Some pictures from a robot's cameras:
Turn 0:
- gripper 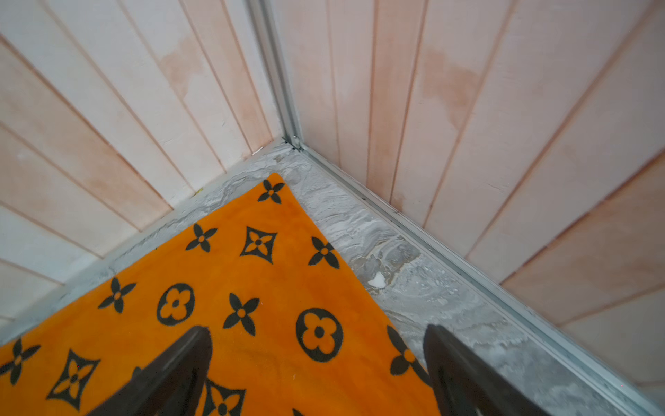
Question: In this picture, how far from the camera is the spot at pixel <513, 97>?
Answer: ~0.181 metres

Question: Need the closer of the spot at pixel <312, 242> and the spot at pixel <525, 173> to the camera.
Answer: the spot at pixel <525, 173>

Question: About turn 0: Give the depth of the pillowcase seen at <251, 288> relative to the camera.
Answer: ~0.314 metres

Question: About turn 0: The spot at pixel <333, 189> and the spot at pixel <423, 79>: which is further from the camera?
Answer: the spot at pixel <333, 189>

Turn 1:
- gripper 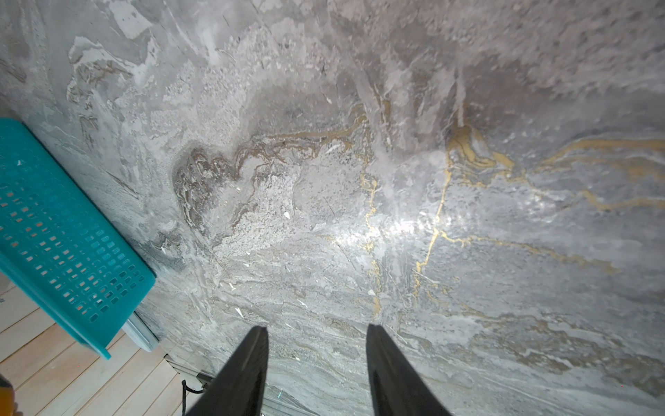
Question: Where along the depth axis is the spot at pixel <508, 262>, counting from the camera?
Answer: ~0.125 metres

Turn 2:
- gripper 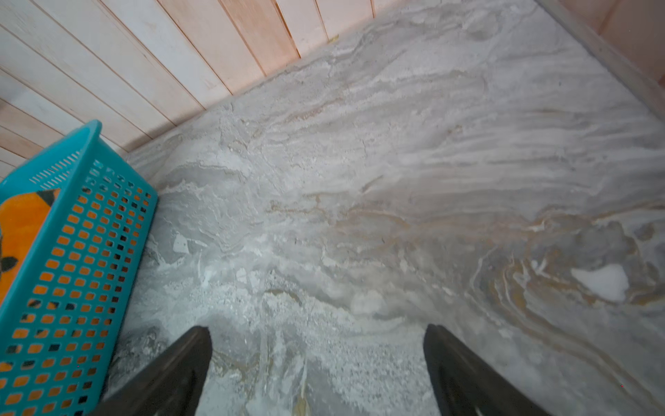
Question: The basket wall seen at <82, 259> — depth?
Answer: ~0.244 metres

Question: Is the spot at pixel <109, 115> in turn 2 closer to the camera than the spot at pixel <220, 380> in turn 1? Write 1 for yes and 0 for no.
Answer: 0

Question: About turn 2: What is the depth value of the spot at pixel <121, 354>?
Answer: ~0.258 metres

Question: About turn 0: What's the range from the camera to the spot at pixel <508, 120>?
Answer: ~0.193 metres

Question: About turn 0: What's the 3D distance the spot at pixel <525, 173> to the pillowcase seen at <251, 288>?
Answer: ~0.323 metres

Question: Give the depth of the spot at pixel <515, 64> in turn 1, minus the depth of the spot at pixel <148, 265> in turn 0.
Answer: -0.271 metres

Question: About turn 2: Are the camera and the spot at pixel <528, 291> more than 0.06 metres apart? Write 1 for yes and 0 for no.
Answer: 1

